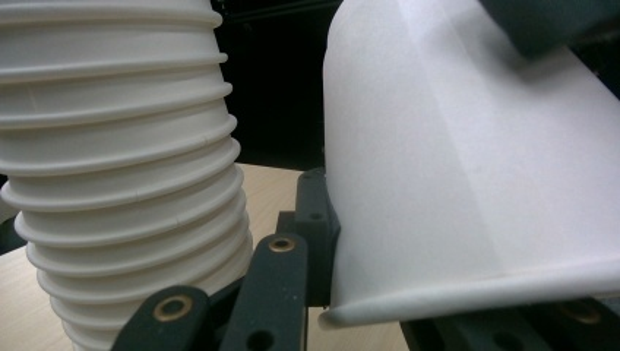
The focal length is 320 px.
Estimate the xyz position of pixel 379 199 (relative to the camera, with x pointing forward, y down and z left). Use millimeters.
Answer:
(75, 6, -16)

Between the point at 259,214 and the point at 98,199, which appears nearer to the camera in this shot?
the point at 98,199

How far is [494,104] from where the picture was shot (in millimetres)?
67

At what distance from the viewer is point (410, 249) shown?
2.60 inches

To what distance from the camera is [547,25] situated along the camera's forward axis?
6.3 centimetres

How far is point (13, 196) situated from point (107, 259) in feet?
0.102

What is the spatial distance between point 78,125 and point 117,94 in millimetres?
14

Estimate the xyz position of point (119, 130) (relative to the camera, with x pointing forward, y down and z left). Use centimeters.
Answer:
(8.6, -1.2, 5.2)

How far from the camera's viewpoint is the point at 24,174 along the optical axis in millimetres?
84

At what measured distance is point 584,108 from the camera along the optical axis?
6.3 centimetres

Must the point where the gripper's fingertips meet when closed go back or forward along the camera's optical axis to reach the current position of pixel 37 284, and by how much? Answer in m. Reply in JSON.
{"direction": "forward", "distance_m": 0.218}

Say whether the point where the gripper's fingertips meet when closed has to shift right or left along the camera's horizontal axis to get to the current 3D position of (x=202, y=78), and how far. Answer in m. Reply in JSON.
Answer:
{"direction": "left", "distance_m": 0.043}

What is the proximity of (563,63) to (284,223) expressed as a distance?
7.8 cm

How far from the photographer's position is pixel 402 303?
0.200 ft

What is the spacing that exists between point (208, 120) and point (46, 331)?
0.298 meters

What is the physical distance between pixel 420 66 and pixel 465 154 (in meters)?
0.025

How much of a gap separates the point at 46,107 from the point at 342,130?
7.7 centimetres

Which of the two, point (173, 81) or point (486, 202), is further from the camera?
point (173, 81)

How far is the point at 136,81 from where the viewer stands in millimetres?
83

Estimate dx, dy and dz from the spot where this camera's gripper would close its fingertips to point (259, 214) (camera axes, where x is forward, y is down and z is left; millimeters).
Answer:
(333, 47, 81)

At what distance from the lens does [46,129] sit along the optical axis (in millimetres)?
83

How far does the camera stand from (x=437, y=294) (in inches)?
2.24

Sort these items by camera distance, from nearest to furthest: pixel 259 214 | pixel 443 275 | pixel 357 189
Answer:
1. pixel 443 275
2. pixel 357 189
3. pixel 259 214

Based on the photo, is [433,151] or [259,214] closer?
[433,151]

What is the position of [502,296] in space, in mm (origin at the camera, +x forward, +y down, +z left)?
(52, 20, -32)

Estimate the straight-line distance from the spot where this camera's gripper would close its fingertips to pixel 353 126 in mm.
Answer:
33

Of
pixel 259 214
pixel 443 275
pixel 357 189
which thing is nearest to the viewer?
pixel 443 275
